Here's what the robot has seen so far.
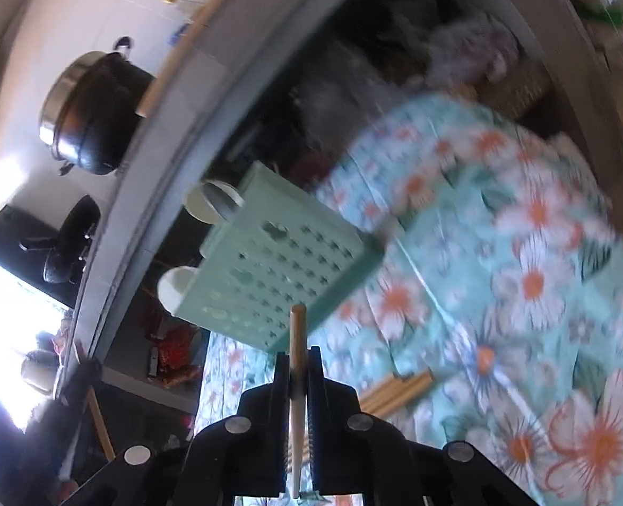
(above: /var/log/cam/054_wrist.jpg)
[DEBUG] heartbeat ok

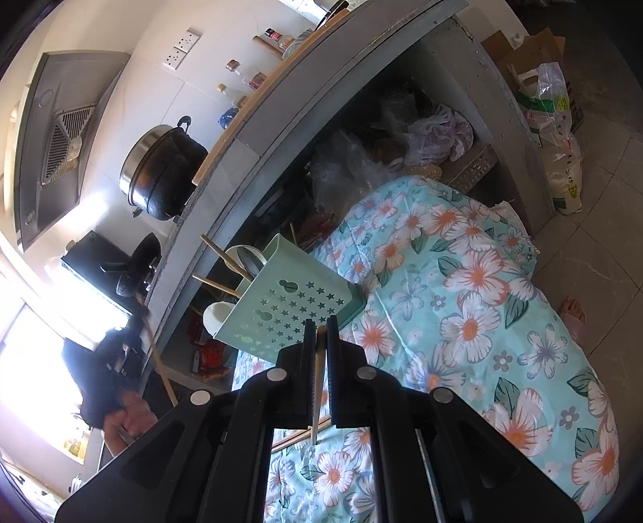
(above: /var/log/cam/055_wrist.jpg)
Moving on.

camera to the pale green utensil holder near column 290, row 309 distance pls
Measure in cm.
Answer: 32.4 centimetres
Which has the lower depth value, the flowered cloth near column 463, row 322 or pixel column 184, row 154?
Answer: the flowered cloth near column 463, row 322
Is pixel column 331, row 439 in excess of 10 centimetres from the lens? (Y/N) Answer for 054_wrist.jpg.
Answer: N
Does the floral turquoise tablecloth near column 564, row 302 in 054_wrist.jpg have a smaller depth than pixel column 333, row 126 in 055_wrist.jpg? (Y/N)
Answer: Y
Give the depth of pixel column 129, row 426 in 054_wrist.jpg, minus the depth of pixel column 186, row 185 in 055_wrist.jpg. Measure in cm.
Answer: 48.7 centimetres
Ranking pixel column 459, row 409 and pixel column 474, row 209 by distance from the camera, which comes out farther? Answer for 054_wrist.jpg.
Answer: pixel column 474, row 209
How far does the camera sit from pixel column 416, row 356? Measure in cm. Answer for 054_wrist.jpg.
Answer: 22.5 centimetres
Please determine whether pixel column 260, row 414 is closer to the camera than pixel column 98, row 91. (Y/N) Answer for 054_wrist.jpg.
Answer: Y
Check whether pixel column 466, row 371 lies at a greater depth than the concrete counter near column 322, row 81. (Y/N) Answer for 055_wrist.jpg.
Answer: N
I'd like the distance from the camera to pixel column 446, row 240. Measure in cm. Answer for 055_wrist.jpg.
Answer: 27.6 centimetres
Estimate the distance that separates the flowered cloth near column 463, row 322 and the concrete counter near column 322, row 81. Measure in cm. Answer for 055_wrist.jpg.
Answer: 38.0 centimetres
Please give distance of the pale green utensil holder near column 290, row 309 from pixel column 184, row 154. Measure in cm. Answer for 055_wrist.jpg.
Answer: 55.7 centimetres
